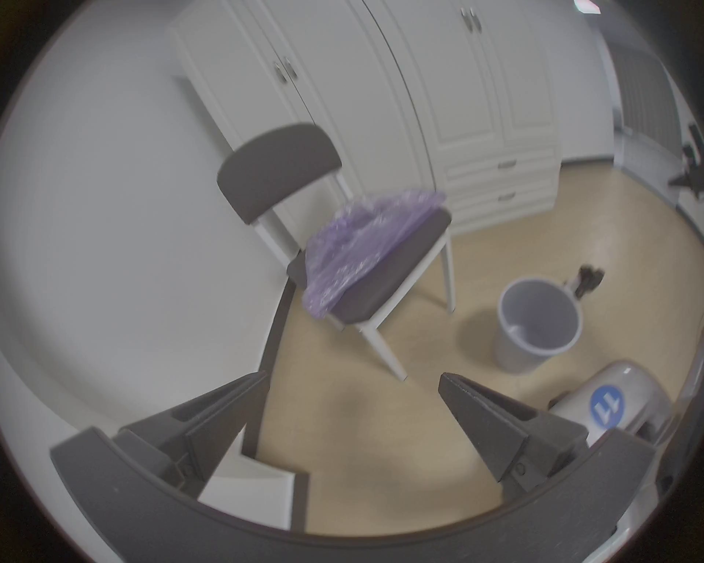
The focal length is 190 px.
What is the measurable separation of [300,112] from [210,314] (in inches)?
35.98

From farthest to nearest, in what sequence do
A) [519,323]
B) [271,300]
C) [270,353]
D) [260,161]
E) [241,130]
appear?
1. [271,300]
2. [270,353]
3. [241,130]
4. [519,323]
5. [260,161]

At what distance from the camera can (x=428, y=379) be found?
572mm

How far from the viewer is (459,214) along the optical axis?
2.946ft

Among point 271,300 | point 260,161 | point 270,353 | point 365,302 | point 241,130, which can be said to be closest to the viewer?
point 365,302

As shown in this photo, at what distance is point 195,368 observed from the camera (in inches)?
21.32

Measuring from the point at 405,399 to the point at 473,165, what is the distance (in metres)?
1.019

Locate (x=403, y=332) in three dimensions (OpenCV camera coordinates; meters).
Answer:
(0.209, 0.204, 0.740)

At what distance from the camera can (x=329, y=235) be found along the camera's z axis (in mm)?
459

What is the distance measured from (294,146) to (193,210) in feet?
1.948

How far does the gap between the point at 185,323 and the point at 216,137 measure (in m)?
1.114

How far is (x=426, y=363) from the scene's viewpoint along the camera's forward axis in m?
0.614

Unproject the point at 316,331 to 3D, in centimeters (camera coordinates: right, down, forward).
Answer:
(-17.9, 24.9, 94.8)

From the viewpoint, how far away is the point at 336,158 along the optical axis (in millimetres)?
579

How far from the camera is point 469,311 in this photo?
0.670 metres

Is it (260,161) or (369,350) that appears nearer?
(260,161)

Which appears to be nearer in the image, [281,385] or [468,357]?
[468,357]

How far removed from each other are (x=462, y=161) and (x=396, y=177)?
32.1 centimetres

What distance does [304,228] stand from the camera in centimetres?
98.9

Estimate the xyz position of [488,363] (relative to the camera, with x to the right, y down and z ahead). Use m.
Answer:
(0.450, 0.268, 0.513)

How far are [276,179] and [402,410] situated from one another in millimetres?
818

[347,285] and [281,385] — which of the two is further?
[281,385]

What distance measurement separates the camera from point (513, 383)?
431mm
